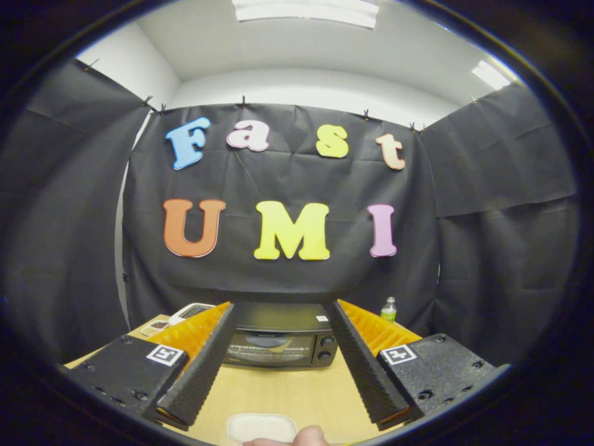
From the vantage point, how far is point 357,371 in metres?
0.072

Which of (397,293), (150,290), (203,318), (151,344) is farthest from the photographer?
(397,293)

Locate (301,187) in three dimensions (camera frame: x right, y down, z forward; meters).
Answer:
(0.025, -0.206, 1.007)

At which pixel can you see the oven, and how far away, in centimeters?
(280, 341), 43.3 centimeters

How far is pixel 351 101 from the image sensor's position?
123.1 cm

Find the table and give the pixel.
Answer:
(286,390)

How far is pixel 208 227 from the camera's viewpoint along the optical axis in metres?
0.880

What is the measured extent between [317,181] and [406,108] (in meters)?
1.264

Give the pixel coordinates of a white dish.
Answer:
(261, 427)

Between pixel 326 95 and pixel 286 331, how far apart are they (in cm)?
163.1

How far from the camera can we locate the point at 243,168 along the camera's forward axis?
3.226 ft

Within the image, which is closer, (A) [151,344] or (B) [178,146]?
(A) [151,344]

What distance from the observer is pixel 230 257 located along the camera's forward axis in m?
0.858

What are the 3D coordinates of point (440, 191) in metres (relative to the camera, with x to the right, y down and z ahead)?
(0.879, -0.229, 1.001)

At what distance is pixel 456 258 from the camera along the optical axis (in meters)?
0.833

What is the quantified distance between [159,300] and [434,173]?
179.2cm

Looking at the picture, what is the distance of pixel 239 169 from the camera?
0.978m

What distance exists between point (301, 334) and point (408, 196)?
3.290ft

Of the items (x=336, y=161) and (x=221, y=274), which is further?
(x=336, y=161)

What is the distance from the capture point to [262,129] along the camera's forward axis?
40.99 inches
